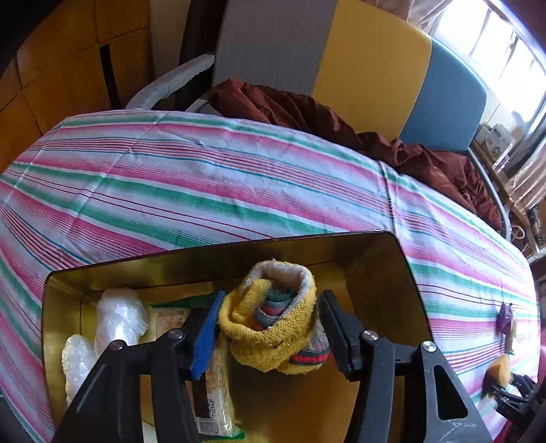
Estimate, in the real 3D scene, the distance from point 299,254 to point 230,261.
2 inches.
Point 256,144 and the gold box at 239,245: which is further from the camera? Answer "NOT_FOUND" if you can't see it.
Point 256,144.
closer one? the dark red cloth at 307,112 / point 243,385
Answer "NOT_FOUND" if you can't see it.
Point 243,385.
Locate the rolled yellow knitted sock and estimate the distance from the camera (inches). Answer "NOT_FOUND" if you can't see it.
273,327, 4 inches
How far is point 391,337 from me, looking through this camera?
6 inches.
